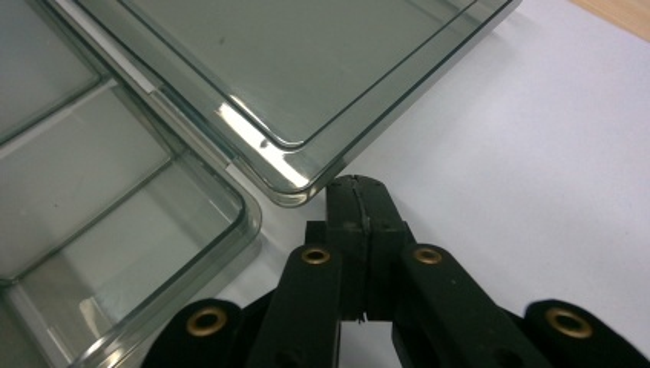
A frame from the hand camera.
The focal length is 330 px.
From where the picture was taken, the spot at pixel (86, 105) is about 8.0 cm away.
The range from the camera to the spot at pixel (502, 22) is 15.2 cm.
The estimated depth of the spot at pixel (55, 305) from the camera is 10.0 cm.
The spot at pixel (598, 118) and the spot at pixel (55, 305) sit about 20.4 cm from each other.
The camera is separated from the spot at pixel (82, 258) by 10.6 cm.
